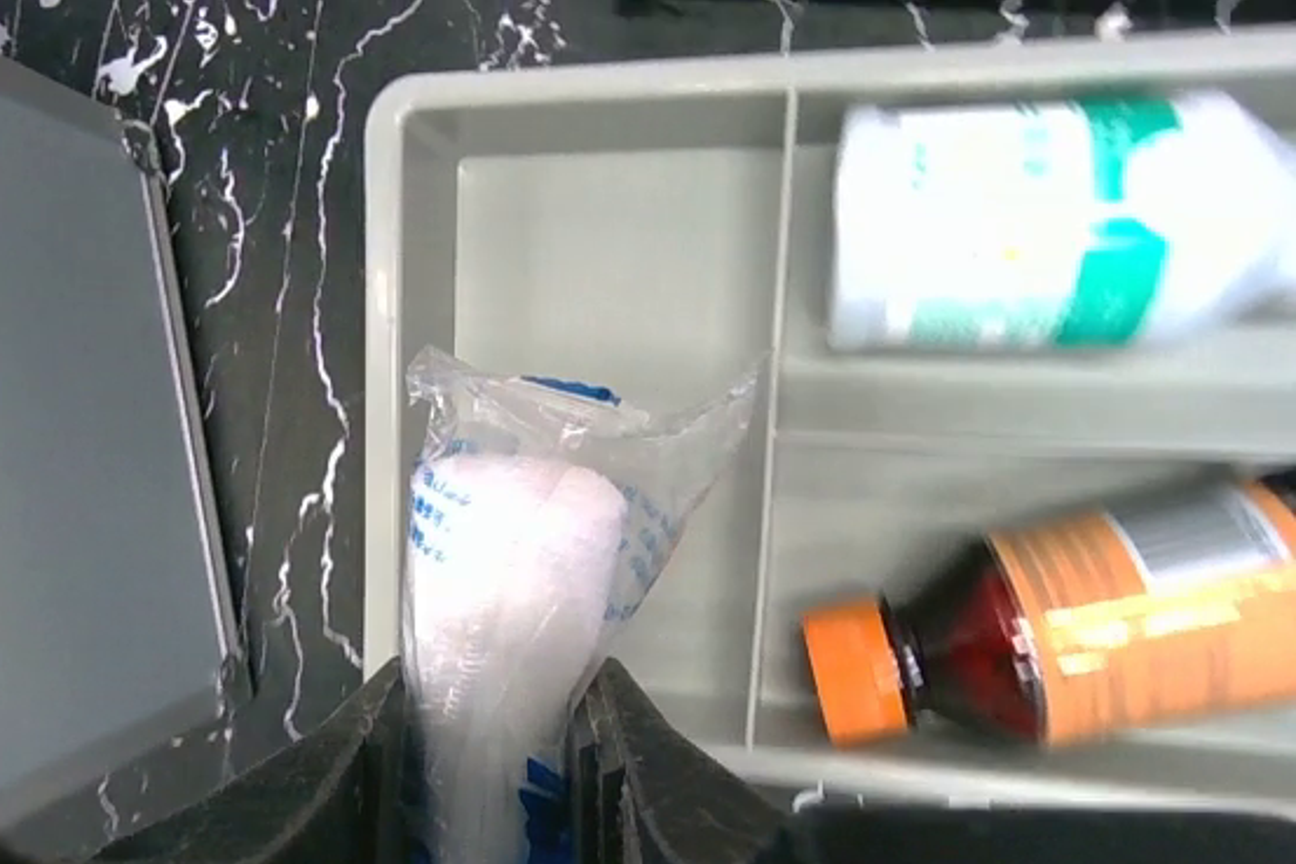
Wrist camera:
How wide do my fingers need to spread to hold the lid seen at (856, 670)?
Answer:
About 16mm
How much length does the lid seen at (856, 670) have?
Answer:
About 27mm
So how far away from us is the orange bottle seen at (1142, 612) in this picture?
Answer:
About 163mm
